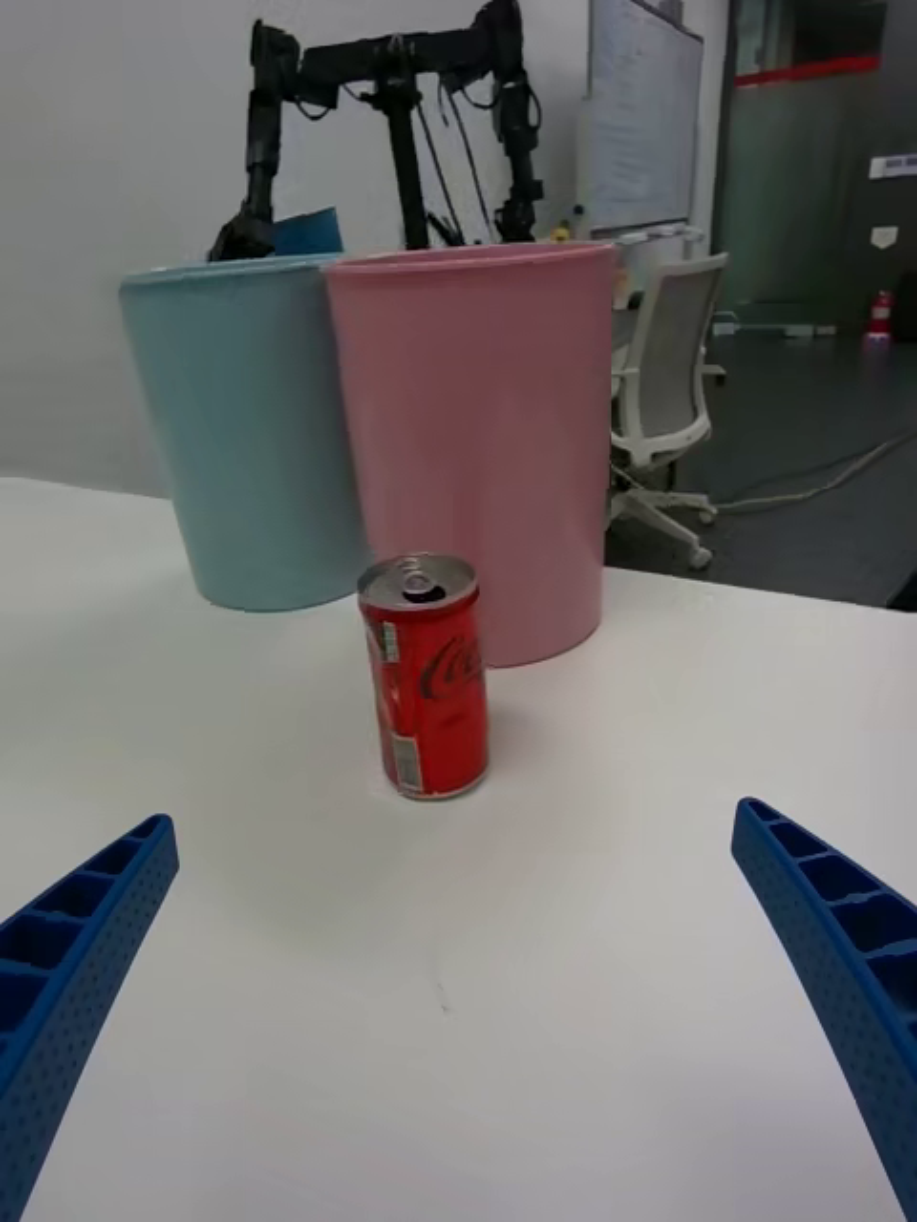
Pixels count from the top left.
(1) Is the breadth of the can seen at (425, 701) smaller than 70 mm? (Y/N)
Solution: Y
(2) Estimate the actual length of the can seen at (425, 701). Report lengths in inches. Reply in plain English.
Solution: The real-world length of the can seen at (425, 701) comes to approximately 4.4 in.
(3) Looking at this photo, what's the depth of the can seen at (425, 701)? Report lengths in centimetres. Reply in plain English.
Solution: The range from the camera to the can seen at (425, 701) is 31.9 cm.
